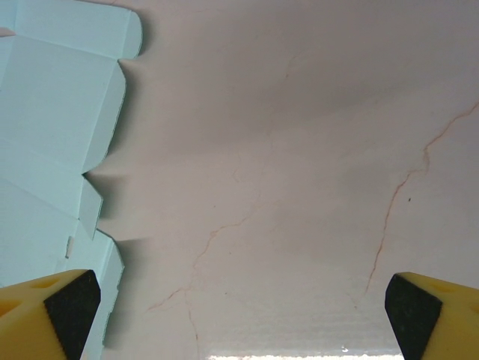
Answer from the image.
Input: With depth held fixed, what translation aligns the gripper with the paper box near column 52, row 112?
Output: 6.9 inches left / 0.2 inches up
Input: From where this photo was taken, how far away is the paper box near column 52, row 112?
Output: Around 10.7 inches
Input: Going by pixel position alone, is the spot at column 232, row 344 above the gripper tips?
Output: No
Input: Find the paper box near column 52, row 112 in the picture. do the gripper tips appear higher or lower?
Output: Lower
